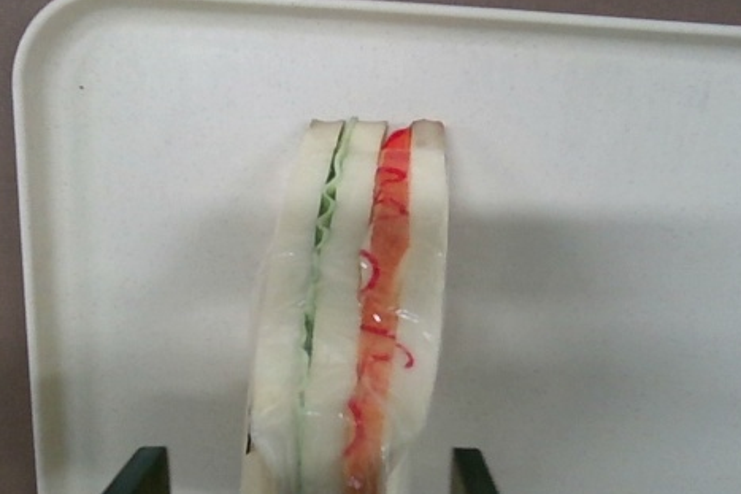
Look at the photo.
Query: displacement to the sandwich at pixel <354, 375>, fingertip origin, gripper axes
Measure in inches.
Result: I'd say 0 inches right, 1 inch up and 0 inches back.
